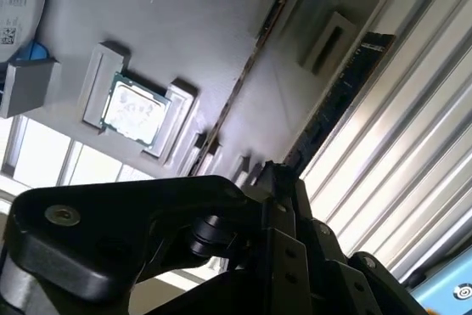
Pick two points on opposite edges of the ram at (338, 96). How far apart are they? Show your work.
Real span ≈ 6.8 cm
Opposite edges: (291, 166), (382, 34)
Span in pixels = √((382 − 291)² + (166 − 34)²) = 160 px
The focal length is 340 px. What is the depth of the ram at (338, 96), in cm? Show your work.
Distance from the camera = focal length × real span / span in pixels = 340 × 6.8 / 160 = 14.4 cm
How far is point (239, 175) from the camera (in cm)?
25.3
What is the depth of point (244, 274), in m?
0.089
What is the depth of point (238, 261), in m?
0.108
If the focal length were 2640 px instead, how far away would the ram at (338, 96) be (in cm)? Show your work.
Distance from the camera = focal length × real span / span in pixels = 2640 × 6.8 / 160 = 112.2 cm
